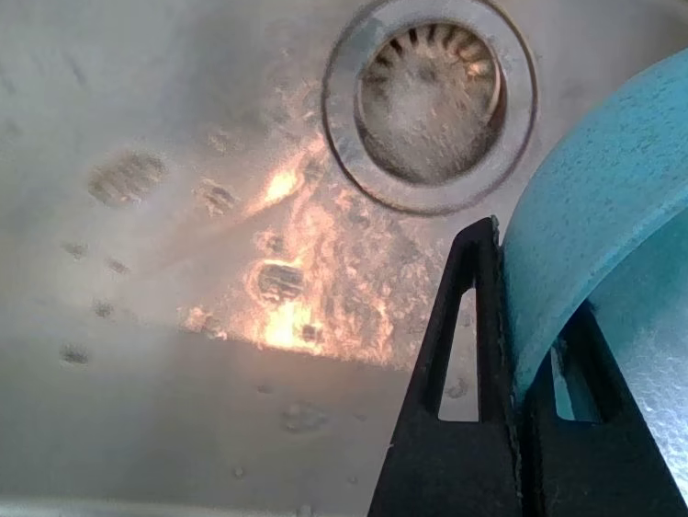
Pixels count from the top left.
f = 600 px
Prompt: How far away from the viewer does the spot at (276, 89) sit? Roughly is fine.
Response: 30 centimeters.

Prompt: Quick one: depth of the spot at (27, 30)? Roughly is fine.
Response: Estimated at 28 centimeters.

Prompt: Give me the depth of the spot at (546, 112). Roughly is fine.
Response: Close to 32 centimeters.

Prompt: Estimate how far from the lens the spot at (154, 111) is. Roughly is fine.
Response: Depth: 29 centimeters.

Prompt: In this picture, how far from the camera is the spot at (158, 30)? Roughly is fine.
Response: The depth is 28 centimeters.

